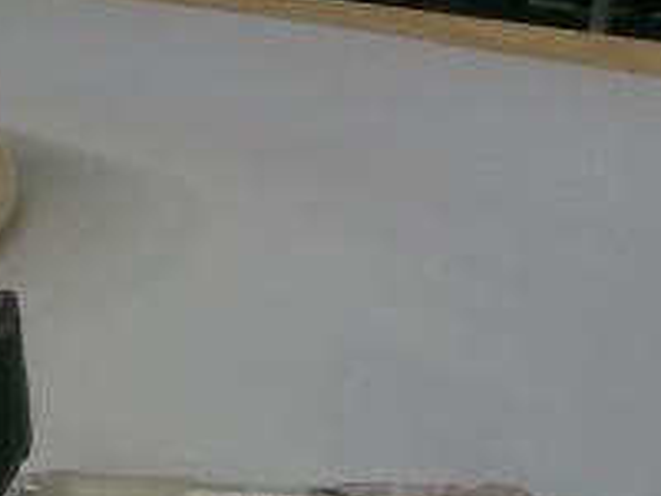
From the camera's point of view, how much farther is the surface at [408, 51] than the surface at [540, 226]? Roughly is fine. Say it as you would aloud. Five inches.
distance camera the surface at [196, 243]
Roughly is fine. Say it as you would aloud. Eleven inches.
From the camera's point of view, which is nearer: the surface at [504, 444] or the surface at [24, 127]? The surface at [504, 444].
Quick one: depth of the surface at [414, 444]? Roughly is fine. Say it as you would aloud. Eight inches.
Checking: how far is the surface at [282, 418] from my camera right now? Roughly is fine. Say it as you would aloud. Eight inches.
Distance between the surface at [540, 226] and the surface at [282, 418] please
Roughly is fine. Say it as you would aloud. Five inches.
